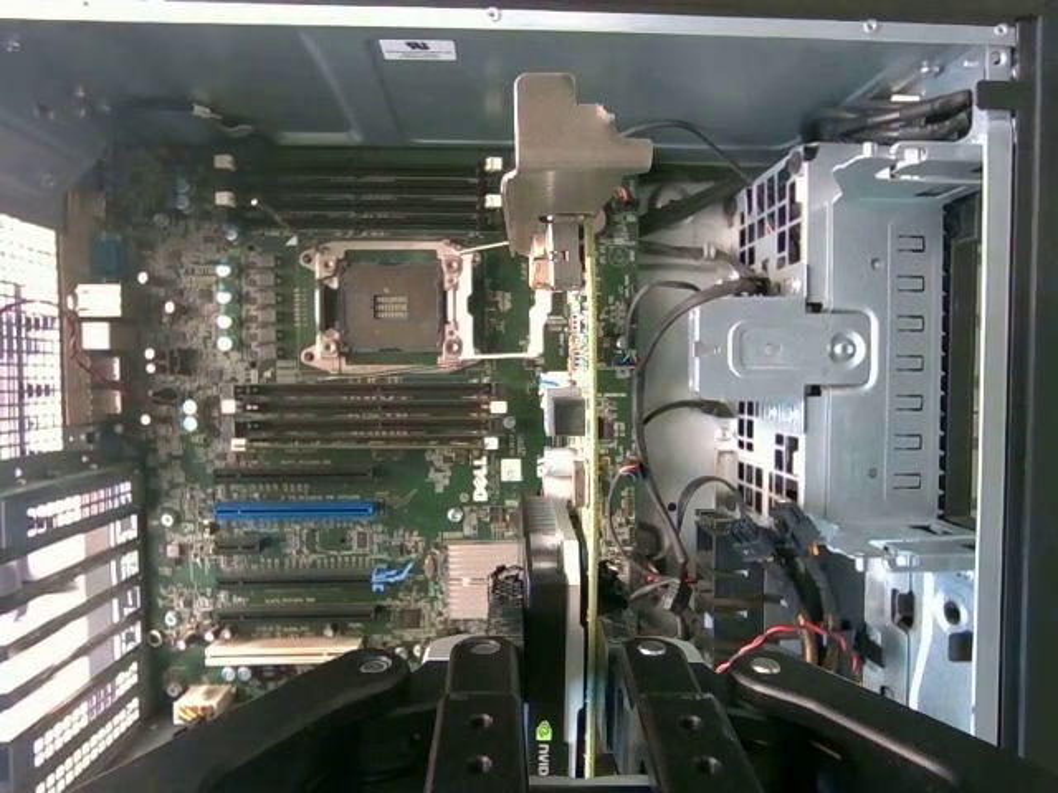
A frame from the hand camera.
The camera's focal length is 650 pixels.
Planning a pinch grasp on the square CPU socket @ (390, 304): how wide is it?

5.8 cm.

